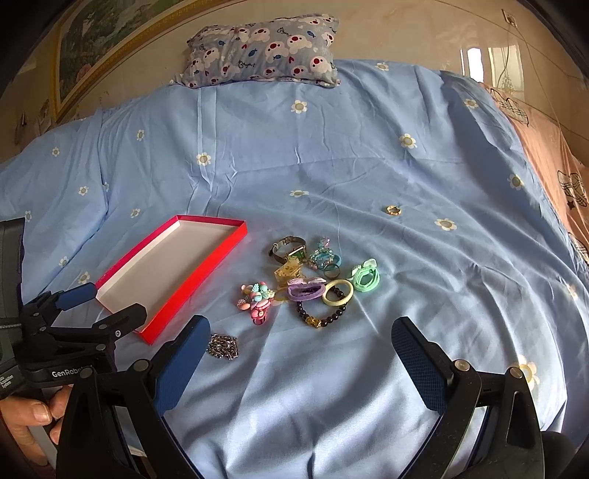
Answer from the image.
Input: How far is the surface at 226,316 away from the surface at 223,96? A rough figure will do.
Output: My estimate is 0.67 metres.
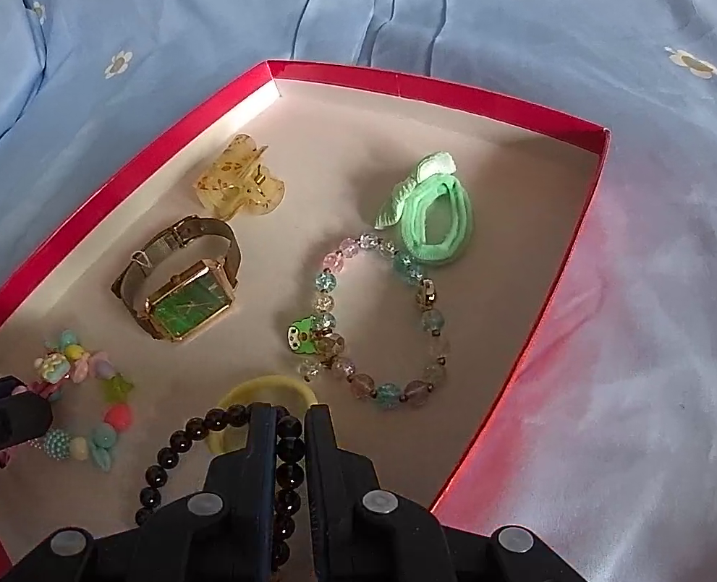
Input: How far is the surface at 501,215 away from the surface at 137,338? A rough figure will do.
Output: My estimate is 0.16 metres.
